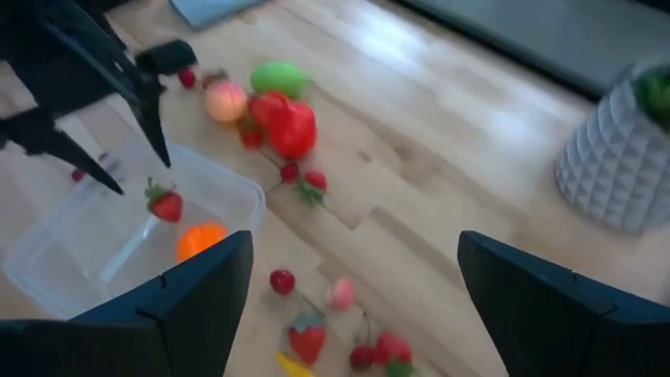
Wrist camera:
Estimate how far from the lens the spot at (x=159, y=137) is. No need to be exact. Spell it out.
thirty-one centimetres
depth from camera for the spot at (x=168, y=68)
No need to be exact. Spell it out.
twenty-nine centimetres
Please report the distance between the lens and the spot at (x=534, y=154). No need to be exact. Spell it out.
forty-two centimetres
